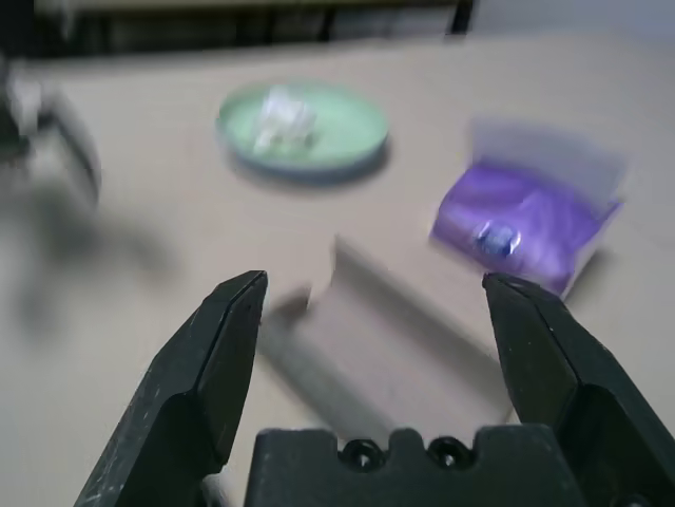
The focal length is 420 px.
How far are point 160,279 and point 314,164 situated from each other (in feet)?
0.56

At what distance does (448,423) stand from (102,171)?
384mm

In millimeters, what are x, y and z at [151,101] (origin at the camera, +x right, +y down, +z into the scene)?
(-237, -189, 529)

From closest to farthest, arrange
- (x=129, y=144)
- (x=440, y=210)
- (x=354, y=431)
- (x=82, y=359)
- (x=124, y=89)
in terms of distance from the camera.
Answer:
(x=354, y=431) → (x=82, y=359) → (x=440, y=210) → (x=129, y=144) → (x=124, y=89)

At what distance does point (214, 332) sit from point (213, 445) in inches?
0.89

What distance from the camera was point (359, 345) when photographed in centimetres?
27.8

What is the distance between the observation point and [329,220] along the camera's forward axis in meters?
0.38

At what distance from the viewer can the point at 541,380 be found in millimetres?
89

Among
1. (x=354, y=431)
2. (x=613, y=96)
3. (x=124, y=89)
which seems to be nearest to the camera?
(x=354, y=431)

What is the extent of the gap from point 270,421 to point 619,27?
5.420ft

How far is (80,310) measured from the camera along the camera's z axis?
0.28 metres

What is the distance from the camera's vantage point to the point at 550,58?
795 mm

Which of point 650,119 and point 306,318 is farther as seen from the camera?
point 650,119

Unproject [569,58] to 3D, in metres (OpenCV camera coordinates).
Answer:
(0.452, -0.371, 0.805)

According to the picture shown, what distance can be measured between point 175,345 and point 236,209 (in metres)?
0.31

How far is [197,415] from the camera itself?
7.8 centimetres

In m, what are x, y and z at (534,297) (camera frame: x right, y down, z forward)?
(0.048, 0.012, 0.100)

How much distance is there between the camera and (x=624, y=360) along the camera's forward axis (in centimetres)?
29.1

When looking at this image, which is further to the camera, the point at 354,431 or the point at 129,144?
the point at 129,144

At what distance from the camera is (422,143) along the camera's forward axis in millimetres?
502

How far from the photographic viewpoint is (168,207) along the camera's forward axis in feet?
1.23

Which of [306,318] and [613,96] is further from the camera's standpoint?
[613,96]

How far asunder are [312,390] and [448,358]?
85mm
